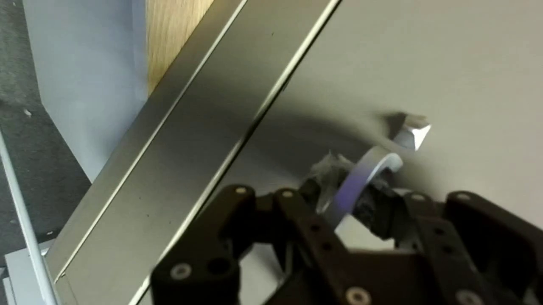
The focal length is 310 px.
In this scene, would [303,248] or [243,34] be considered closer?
[303,248]

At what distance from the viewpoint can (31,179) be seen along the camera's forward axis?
3.804 ft

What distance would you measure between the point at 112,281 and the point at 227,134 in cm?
14.3

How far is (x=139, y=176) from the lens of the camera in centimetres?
26.3

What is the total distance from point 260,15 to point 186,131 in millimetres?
114

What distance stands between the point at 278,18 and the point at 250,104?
7.4 centimetres

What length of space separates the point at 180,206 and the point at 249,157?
0.06 meters

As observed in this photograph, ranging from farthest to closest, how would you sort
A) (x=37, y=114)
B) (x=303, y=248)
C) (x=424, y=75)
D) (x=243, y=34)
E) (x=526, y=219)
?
1. (x=37, y=114)
2. (x=243, y=34)
3. (x=424, y=75)
4. (x=526, y=219)
5. (x=303, y=248)

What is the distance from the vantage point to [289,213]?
0.11 metres

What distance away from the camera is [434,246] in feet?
0.29

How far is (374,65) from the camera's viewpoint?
19.8cm

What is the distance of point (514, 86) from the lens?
0.16 metres

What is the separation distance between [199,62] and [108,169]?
13.0 cm

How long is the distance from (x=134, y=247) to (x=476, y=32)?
10.57 inches

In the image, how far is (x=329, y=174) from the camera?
14.9cm

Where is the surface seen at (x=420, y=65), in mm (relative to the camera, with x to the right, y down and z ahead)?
(87, -52, 184)

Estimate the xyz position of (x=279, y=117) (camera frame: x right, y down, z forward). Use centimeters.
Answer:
(0.4, -2.6, 22.0)

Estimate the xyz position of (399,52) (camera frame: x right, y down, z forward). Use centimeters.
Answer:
(7.8, -6.3, 19.3)

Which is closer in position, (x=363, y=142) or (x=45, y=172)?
(x=363, y=142)

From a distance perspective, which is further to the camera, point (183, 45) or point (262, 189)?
point (183, 45)

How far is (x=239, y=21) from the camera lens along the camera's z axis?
0.27 meters

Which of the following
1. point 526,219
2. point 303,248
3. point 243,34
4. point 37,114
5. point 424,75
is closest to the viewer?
point 303,248

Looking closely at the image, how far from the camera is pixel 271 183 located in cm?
20.6
